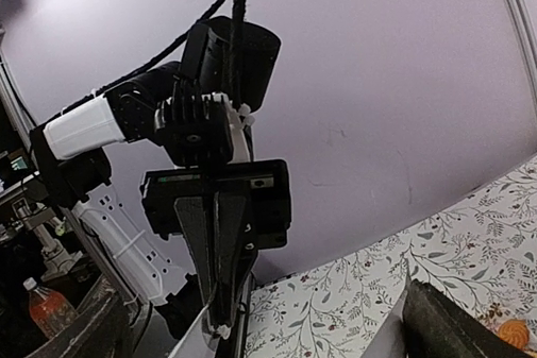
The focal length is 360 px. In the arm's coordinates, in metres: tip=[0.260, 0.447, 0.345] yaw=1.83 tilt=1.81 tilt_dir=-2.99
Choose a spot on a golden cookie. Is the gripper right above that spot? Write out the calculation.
Golden cookie: at (513, 331)
Going straight down, the gripper lands: below the picture
Gap right in the picture ≈ 0.156 m
Gap up in the picture ≈ 0.164 m
Picture right, in the arm's axes = (cos(yaw), sin(yaw)) = (cos(1.83), sin(1.83)) = (-0.256, 0.967)
Picture up, in the arm's axes = (-sin(yaw), cos(yaw)) = (-0.967, -0.256)
Move = gap right * picture right + gap up * picture up = 0.156 * (-0.256, 0.967) + 0.164 * (-0.967, -0.256) = (-0.199, 0.109) m
Target = tip + move = (0.260, 0.447) + (-0.199, 0.109) = (0.061, 0.556) m
Length of the move = sqrt((-0.199)^2 + 0.109^2) = 0.227 m
Lined up (within 0.02 m)? 0.227 >= 0.02, so no
